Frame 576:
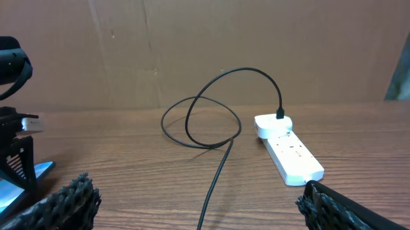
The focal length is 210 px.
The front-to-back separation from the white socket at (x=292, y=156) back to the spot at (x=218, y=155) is 0.064 m.
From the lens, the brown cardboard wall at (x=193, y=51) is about 0.563 m away.
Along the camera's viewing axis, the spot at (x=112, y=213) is 0.300 m out.
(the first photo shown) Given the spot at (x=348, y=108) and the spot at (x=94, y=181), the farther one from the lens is the spot at (x=348, y=108).
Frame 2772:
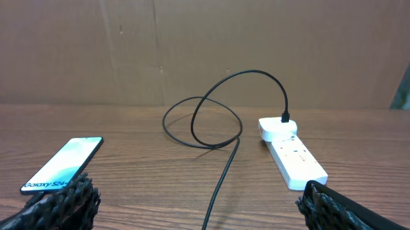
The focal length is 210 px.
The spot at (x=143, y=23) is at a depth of 0.555 m.
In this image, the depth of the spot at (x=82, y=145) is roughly 0.442 m.
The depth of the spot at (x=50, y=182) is 0.345 m.
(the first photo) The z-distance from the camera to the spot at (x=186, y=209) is 0.297 m.
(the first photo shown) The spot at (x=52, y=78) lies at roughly 0.630 m from the camera.
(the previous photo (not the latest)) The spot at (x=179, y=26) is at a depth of 0.537 m.
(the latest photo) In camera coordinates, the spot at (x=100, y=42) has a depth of 0.588 m.
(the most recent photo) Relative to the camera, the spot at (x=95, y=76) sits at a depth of 0.636 m.
